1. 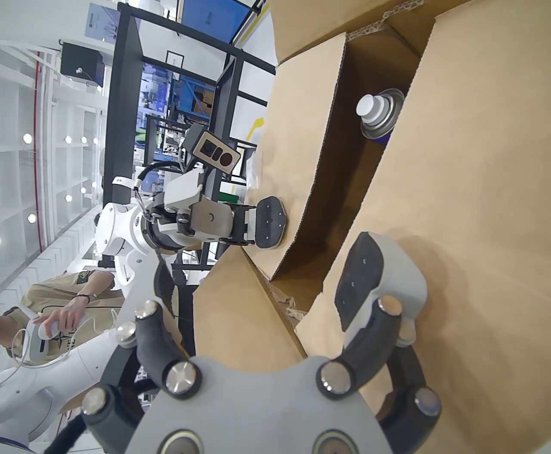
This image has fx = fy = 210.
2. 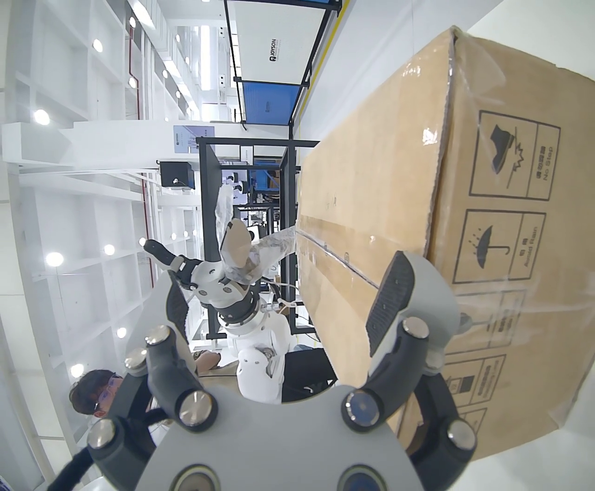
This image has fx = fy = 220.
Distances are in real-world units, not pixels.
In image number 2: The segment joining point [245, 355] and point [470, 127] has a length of 40 centimetres.
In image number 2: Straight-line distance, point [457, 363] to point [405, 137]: 12 centimetres.
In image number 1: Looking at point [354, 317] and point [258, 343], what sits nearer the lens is point [354, 317].
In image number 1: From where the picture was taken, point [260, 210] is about 23 centimetres away.
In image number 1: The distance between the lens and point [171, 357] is 6 centimetres.
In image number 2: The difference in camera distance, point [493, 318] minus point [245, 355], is -27 centimetres.
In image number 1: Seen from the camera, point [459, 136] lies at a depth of 8 centimetres.
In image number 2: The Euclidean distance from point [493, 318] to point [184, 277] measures 31 centimetres.
